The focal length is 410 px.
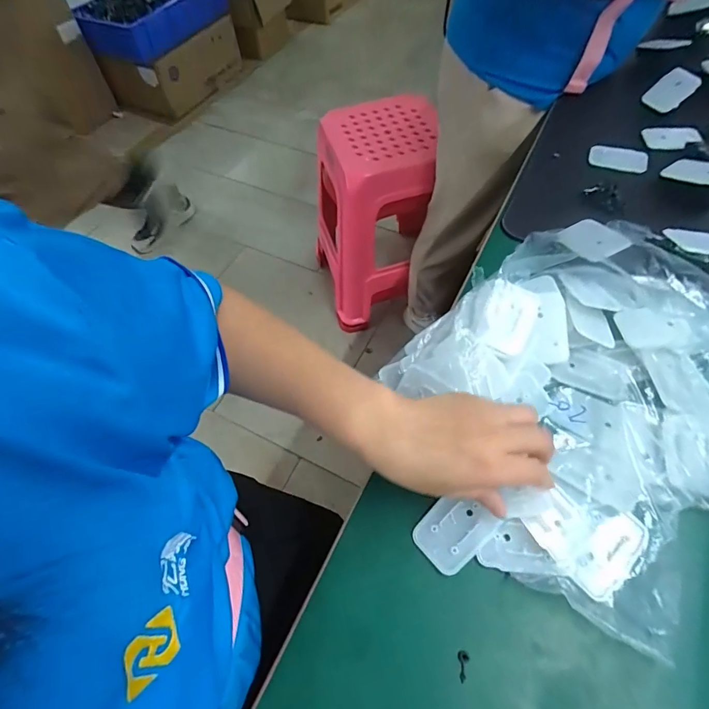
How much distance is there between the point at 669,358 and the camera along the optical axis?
37.0 centimetres

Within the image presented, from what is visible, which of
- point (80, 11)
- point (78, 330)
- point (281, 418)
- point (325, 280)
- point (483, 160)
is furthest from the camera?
point (80, 11)

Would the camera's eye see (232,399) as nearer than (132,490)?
No

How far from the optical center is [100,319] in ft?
0.575

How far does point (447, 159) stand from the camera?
89.1 centimetres

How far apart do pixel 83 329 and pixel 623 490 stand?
0.373 metres

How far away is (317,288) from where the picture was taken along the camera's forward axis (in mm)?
1501

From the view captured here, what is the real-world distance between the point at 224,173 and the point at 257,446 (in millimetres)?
1231

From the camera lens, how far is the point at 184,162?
1703mm

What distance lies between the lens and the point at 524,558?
1.005 feet

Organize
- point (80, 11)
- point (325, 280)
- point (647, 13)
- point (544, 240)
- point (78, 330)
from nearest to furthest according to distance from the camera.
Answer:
point (78, 330), point (544, 240), point (647, 13), point (325, 280), point (80, 11)

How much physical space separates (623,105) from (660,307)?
38.2 cm

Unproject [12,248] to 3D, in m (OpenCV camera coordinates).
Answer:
(-0.123, -0.038, 0.148)

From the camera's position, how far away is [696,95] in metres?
0.567

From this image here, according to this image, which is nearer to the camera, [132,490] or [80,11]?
[132,490]

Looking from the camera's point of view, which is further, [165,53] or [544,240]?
[165,53]

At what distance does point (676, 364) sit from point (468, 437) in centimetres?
24.2

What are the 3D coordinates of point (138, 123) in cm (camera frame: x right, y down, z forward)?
(-106.5, -113.9, 202.8)

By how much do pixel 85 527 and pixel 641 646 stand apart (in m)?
0.334

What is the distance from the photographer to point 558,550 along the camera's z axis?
11.96 inches

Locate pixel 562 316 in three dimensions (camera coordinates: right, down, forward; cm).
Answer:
(19.9, -3.6, 39.4)

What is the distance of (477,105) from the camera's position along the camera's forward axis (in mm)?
784

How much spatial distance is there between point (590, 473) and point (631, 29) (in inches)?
25.23
